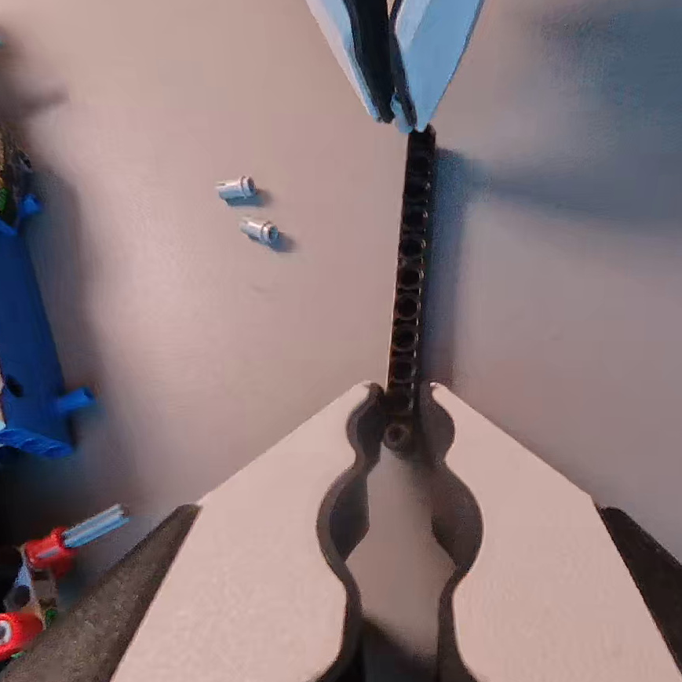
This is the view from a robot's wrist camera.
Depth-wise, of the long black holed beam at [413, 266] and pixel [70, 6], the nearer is the long black holed beam at [413, 266].
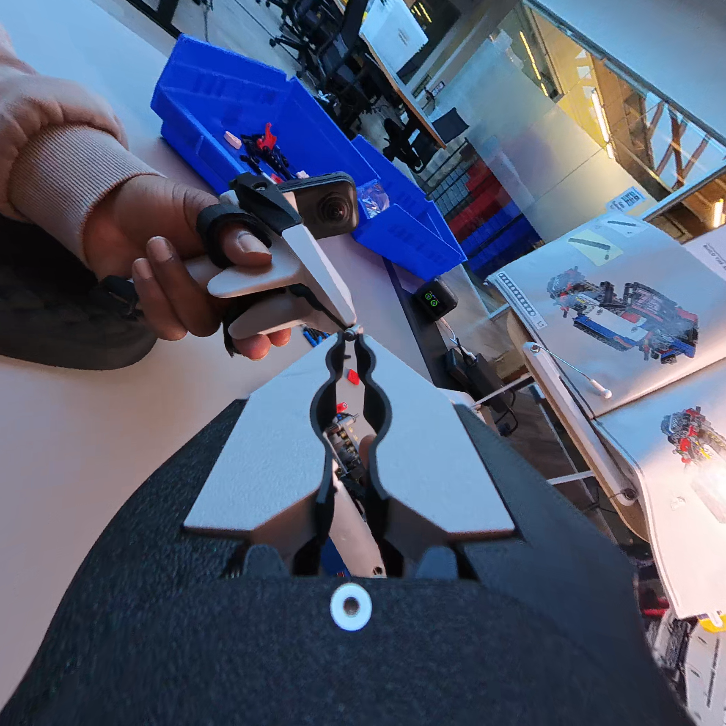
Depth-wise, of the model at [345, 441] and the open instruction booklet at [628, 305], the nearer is the model.
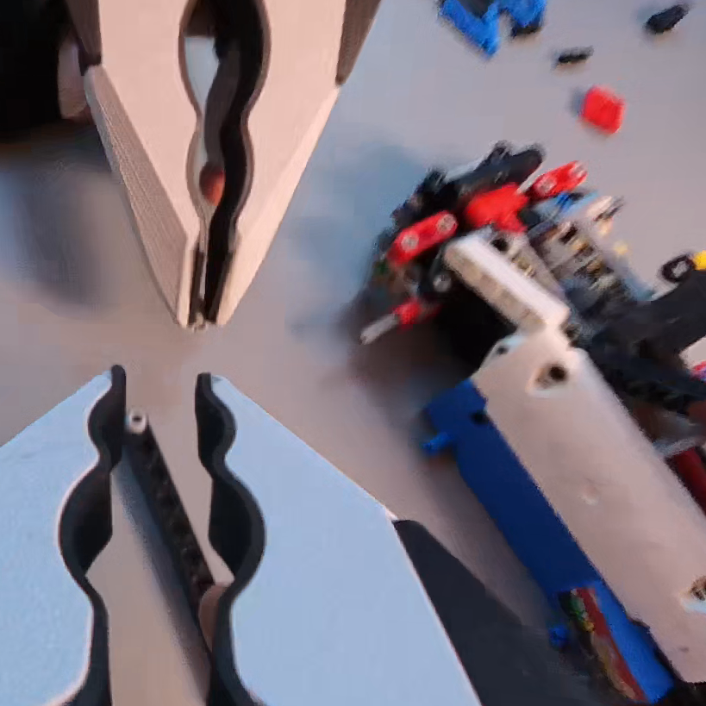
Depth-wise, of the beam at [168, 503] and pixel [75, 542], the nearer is pixel [75, 542].
